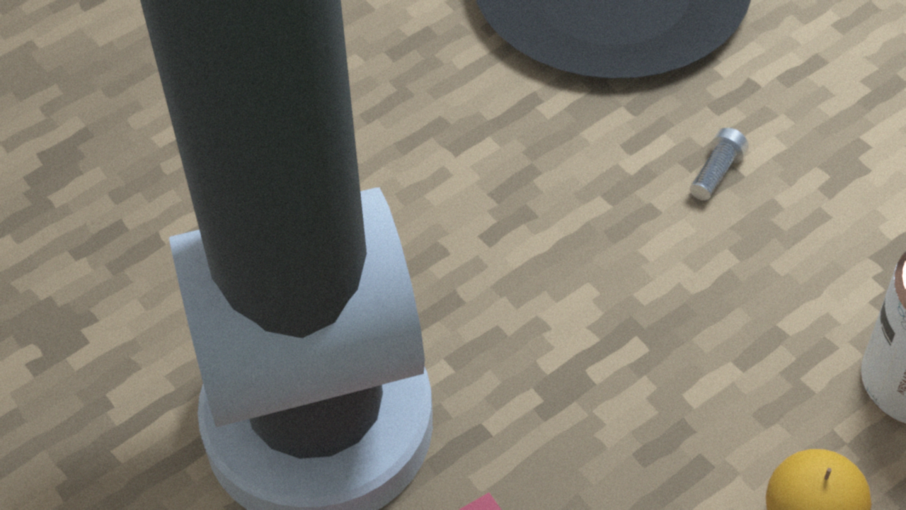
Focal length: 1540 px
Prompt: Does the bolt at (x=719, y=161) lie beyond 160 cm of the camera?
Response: Nope.

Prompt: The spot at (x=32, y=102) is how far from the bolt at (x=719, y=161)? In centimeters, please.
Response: 50.5

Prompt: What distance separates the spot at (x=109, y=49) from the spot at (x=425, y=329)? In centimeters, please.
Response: 35.4

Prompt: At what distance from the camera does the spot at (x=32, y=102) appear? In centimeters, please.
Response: 114.2

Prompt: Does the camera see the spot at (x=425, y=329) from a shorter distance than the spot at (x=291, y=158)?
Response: Nope.

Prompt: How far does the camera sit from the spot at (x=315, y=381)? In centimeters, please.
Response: 82.9

